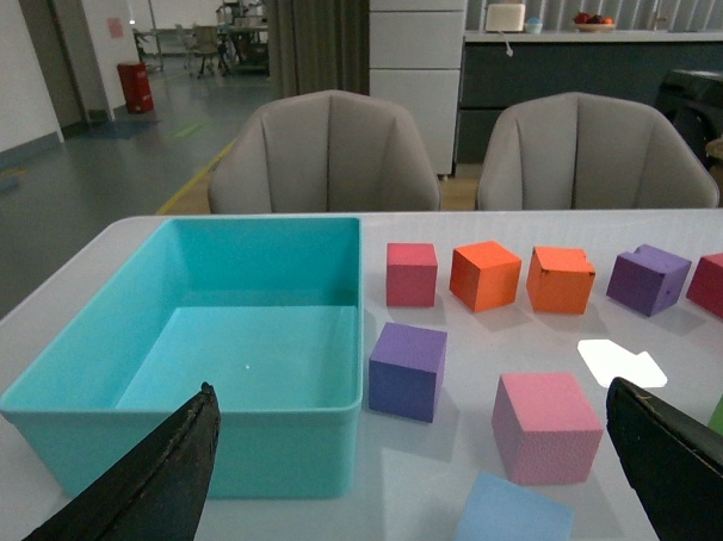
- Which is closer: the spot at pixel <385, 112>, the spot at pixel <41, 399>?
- the spot at pixel <41, 399>
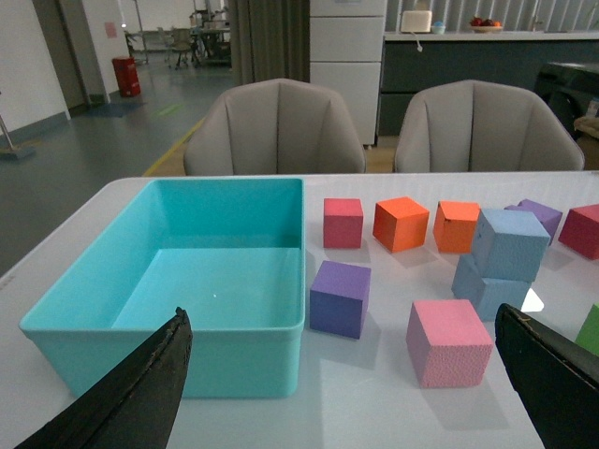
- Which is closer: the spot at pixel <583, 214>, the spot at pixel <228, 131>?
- the spot at pixel <583, 214>
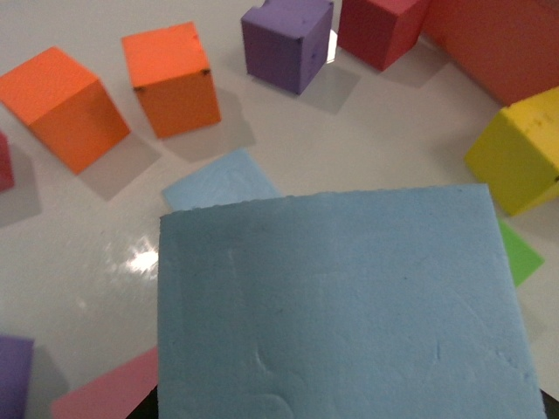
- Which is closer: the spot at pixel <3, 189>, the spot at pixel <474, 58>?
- the spot at pixel <3, 189>
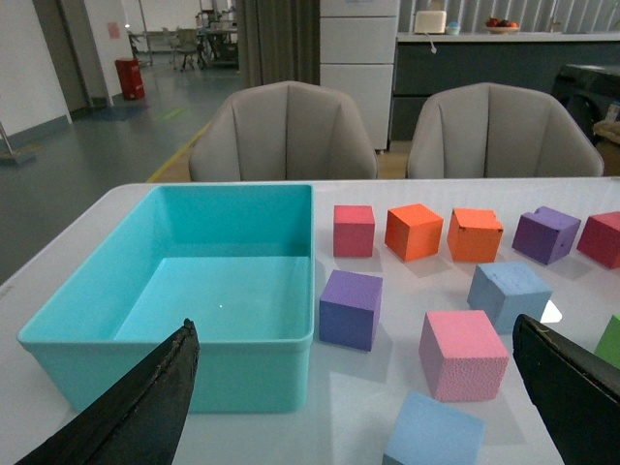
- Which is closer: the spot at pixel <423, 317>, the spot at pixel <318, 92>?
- the spot at pixel <423, 317>
